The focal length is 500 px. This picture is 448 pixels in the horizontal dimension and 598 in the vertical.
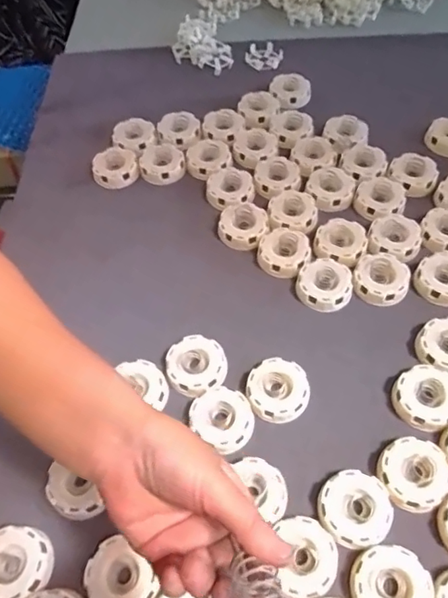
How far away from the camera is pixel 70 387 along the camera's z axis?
0.281 m

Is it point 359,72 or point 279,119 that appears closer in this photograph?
point 279,119

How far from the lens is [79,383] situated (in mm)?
282

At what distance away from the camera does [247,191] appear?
700 mm

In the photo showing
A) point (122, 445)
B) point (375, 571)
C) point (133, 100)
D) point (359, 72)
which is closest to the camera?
point (122, 445)

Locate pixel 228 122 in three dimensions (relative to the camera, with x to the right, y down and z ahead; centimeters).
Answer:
(0.7, -27.7, 79.0)

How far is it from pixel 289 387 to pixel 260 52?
650 mm

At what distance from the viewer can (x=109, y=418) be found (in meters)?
0.271

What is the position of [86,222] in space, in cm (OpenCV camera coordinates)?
(-20.5, -11.5, 75.3)

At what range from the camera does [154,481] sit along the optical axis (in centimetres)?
26.3

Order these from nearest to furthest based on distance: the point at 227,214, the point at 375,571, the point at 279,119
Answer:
the point at 375,571, the point at 227,214, the point at 279,119

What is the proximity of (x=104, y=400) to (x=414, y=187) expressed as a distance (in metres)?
0.568

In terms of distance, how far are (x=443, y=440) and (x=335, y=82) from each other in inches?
34.62

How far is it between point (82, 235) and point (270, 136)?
32.1 cm

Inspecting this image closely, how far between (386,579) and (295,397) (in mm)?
182

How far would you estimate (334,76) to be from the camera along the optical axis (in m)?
1.122

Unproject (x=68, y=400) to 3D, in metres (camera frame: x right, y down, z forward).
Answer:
(-0.086, 0.056, 0.278)

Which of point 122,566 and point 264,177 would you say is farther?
point 264,177

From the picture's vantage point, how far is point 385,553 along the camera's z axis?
0.444m

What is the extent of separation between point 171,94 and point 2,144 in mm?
487

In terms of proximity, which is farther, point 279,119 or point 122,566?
point 279,119

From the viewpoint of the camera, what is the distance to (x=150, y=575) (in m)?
0.451

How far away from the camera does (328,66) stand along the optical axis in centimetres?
112.2
